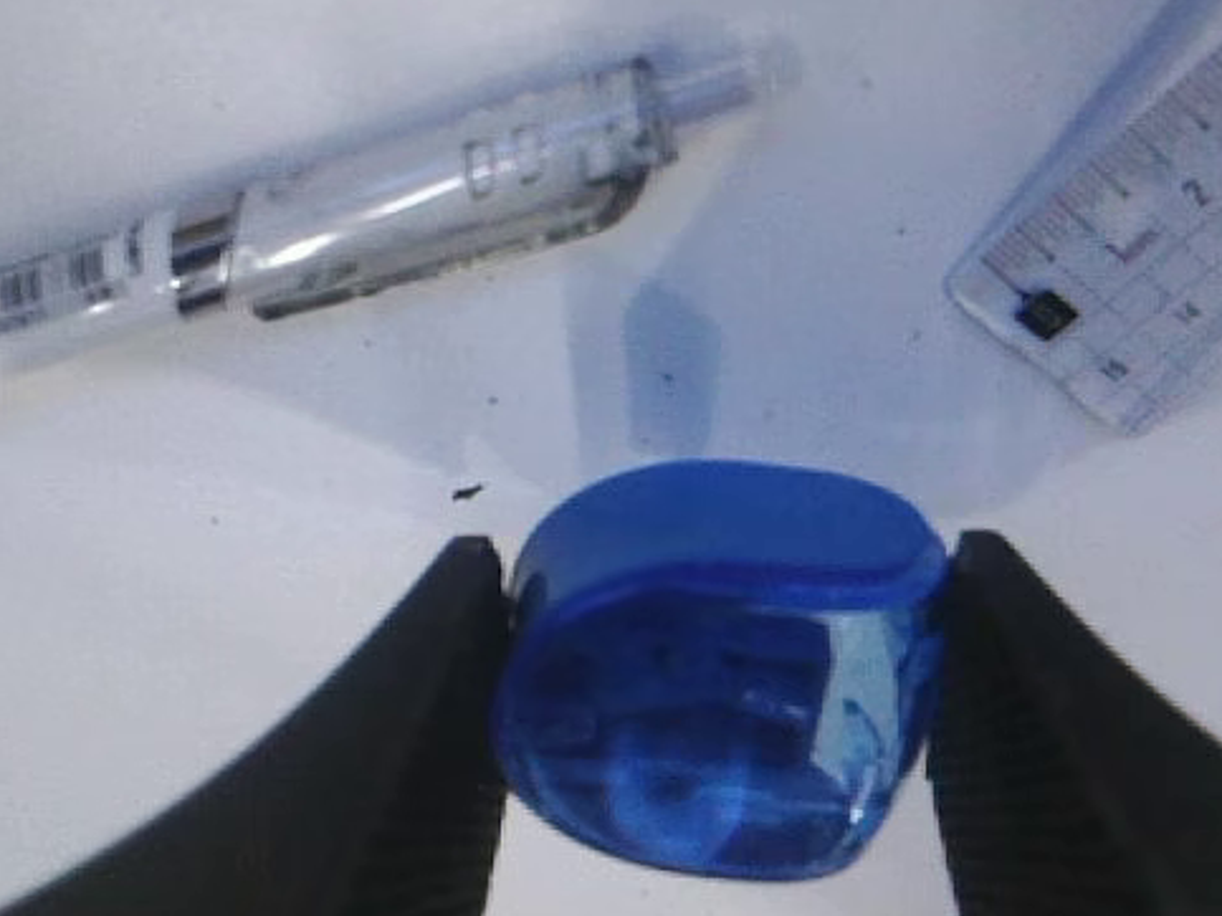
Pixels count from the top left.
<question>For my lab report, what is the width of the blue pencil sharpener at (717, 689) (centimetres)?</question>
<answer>3.7 centimetres.</answer>
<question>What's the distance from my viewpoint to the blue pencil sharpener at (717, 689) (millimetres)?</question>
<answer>109 millimetres.</answer>
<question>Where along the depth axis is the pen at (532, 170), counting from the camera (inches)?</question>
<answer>4.6 inches.</answer>
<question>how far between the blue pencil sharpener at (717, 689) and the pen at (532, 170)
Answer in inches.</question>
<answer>2.0 inches.</answer>
